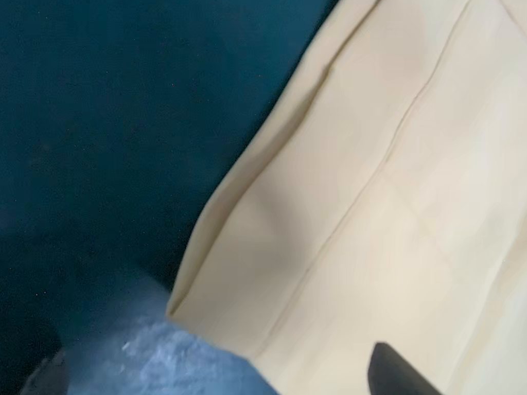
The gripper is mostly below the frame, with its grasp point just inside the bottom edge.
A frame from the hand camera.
### Is the yellow cloth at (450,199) sitting left or right of the fingertips? Answer in a sentence.
I'd say right.

### Forward distance along the gripper's pointing direction, fingertips to the yellow cloth? (in centimetres) Tell me briefly.
Close to 7.3 centimetres.

